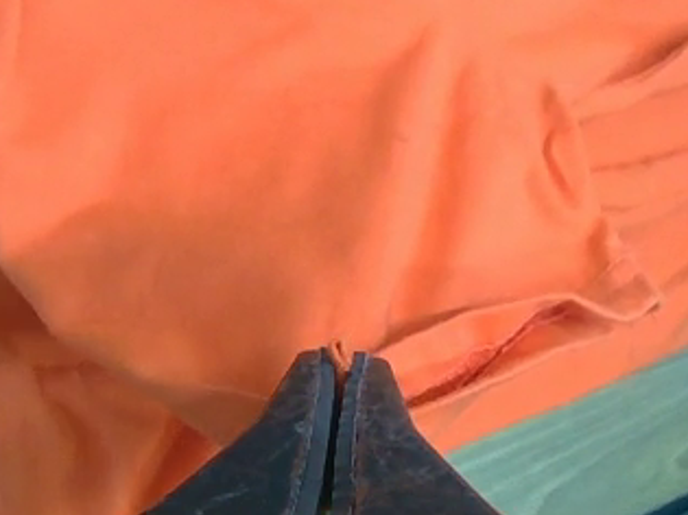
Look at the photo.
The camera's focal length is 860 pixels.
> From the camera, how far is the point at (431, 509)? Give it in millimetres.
80 mm from the camera.
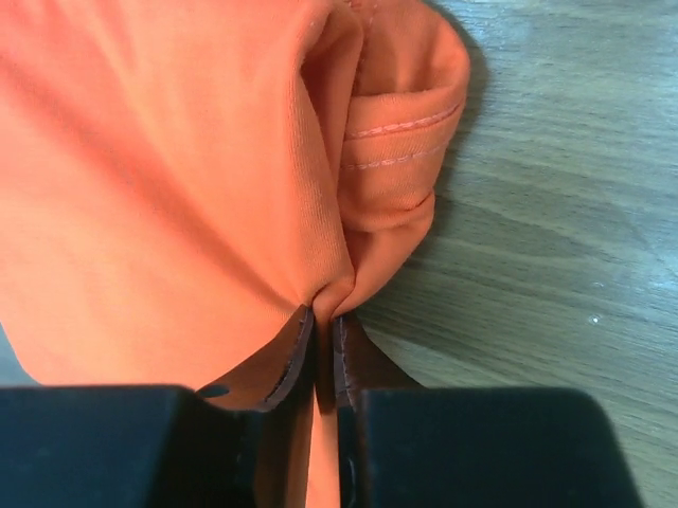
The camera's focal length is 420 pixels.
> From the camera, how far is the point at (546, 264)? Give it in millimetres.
113 mm from the camera.
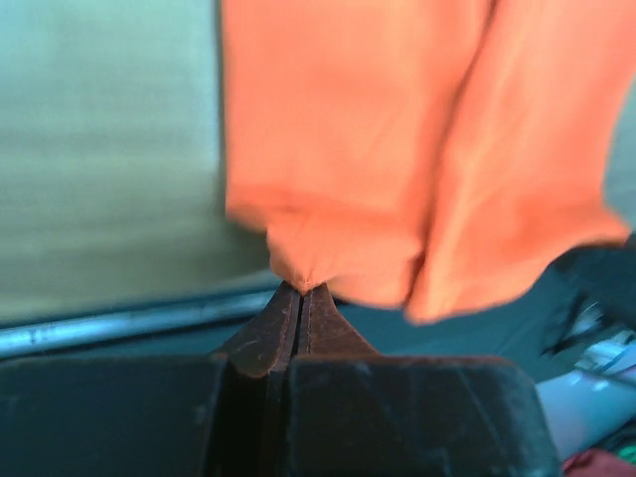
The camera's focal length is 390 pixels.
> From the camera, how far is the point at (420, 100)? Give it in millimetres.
152 mm from the camera.
